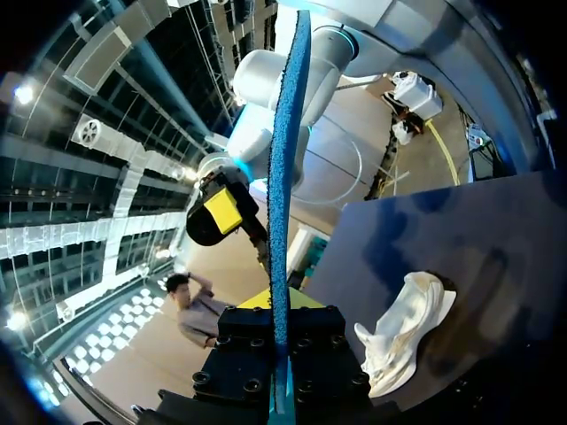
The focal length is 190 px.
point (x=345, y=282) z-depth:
25.7 in
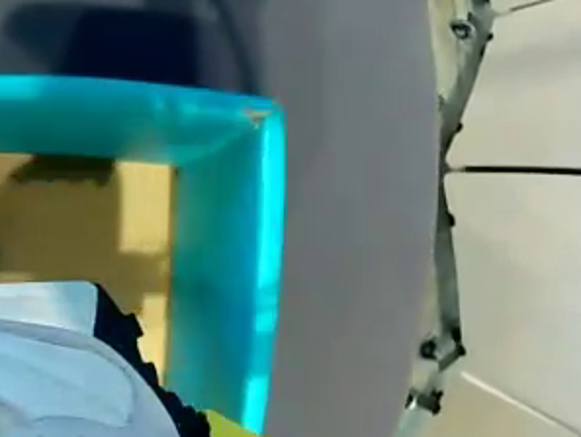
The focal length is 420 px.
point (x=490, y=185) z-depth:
45.1 in
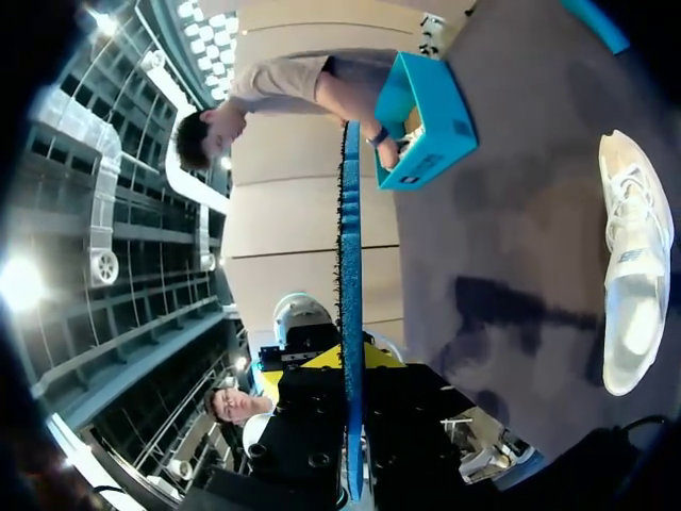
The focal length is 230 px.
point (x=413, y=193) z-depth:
30.7 in
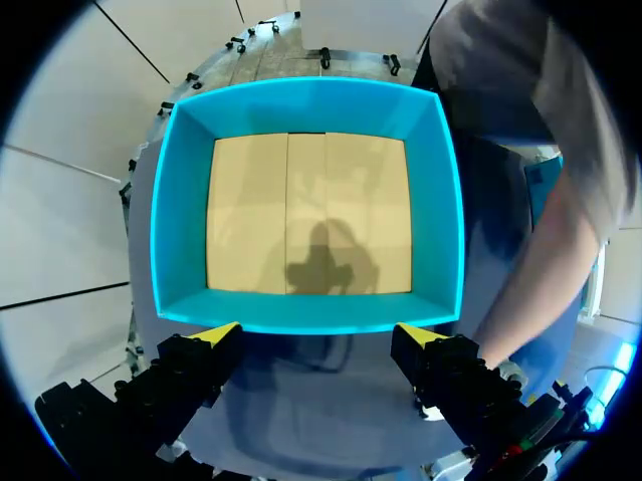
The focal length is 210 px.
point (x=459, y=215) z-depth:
8.1 in
